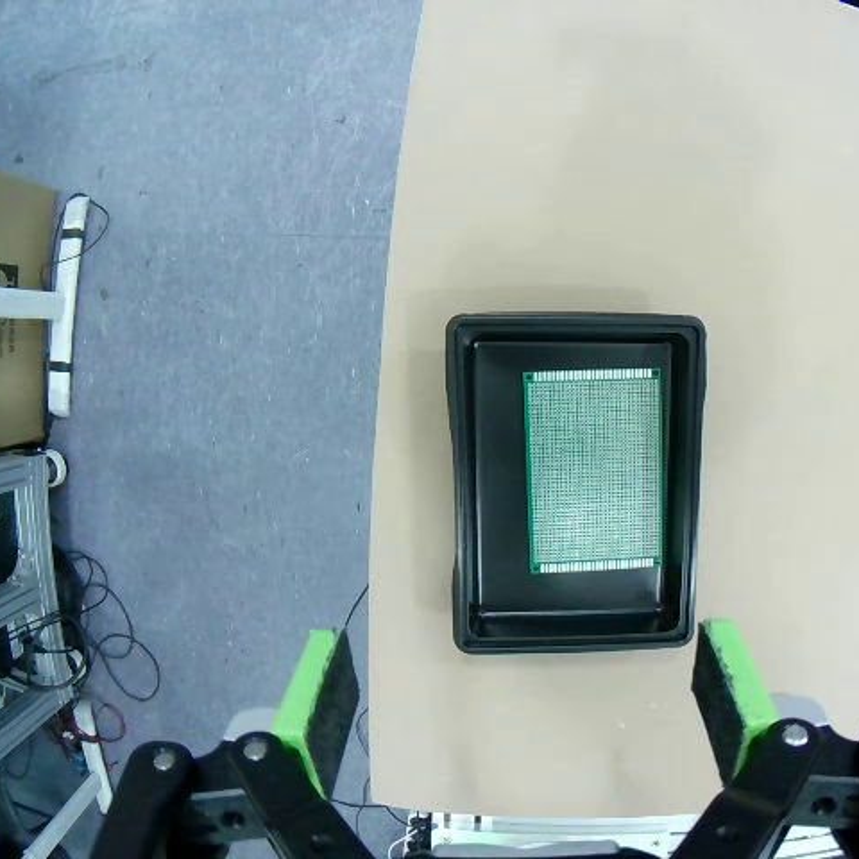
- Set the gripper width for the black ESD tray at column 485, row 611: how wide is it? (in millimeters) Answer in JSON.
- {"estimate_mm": 132}
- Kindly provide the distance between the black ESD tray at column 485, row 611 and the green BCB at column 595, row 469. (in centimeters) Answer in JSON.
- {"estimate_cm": 10.7}
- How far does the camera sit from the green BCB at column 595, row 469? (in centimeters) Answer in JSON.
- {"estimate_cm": 37.1}
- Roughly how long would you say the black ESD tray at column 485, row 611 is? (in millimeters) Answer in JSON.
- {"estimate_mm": 188}
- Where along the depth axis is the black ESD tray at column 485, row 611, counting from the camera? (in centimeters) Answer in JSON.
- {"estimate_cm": 38.0}
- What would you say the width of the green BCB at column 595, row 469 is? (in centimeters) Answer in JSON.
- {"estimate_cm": 8.0}
